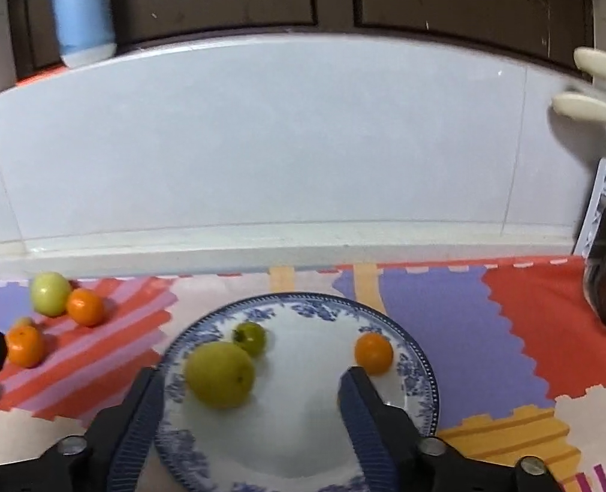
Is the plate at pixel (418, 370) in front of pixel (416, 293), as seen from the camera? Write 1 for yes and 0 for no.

1

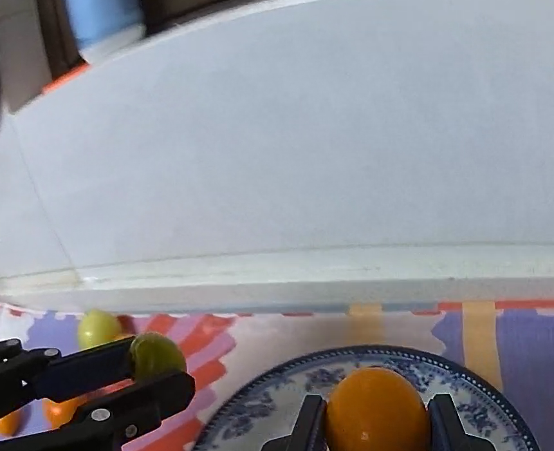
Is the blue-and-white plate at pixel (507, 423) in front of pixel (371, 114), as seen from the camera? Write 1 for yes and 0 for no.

1

